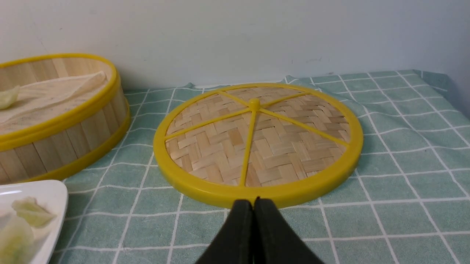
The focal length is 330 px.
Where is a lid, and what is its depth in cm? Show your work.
Position in the image: (255, 136)
Endpoints: (164, 141), (361, 130)
Apparent span = √((361 − 164)² + (141 − 130)²) = 197 px
Physical span ≈ 23.5 cm
Distance from the camera = focal length × physical span ÷ apparent span = 330 × 23.5 ÷ 197 = 39.4 cm
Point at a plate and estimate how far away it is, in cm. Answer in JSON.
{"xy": [48, 191], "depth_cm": 33.0}
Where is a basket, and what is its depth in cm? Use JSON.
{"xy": [64, 123], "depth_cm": 35.0}
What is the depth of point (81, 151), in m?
0.380
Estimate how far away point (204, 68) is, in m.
0.562
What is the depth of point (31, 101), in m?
0.479
